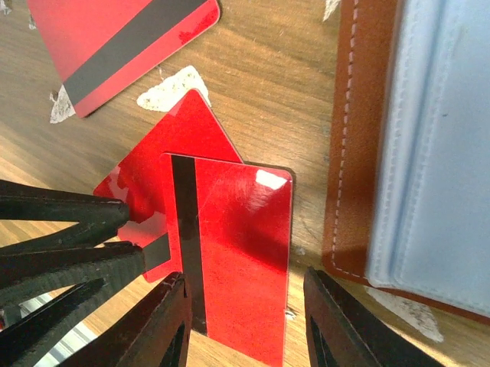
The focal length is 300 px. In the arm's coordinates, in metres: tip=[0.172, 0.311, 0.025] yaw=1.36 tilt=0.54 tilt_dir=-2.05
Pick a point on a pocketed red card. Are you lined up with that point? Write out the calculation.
Pocketed red card: at (228, 209)
Where the gripper would land: (268, 264)
Offset right in the image ≈ -0.016 m
Offset up in the image ≈ 0.019 m
Image right, in the arm's axes = (cos(yaw), sin(yaw)) = (cos(1.36), sin(1.36)) = (0.209, 0.978)
Image up, in the arm's axes = (-sin(yaw), cos(yaw)) = (-0.978, 0.209)
Move = offset right × image right + offset up × image up = -0.016 × (0.209, 0.978) + 0.019 × (-0.978, 0.209) = (-0.022, -0.012) m
New position = tip + move = (0.172, 0.311) + (-0.022, -0.012) = (0.150, 0.299) m
Distance to move = √((-0.022)² + (-0.012)²) = 0.025 m
Lined up (within 0.02 m)? 0.025 ≥ 0.02, so no
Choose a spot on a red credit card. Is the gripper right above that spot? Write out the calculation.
Red credit card: at (102, 42)
Where the gripper would land: (268, 264)
Offset right in the image ≈ -0.070 m
Offset up in the image ≈ 0.078 m
Image right, in the arm's axes = (cos(yaw), sin(yaw)) = (cos(1.36), sin(1.36)) = (0.209, 0.978)
Image up, in the arm's axes = (-sin(yaw), cos(yaw)) = (-0.978, 0.209)
Move = offset right × image right + offset up × image up = -0.070 × (0.209, 0.978) + 0.078 × (-0.978, 0.209) = (-0.091, -0.052) m
New position = tip + move = (0.172, 0.311) + (-0.091, -0.052) = (0.081, 0.259) m
Distance to move = √((-0.091)² + (-0.052)²) = 0.105 m
Lined up (within 0.02 m)? 0.105 ≥ 0.02, so no
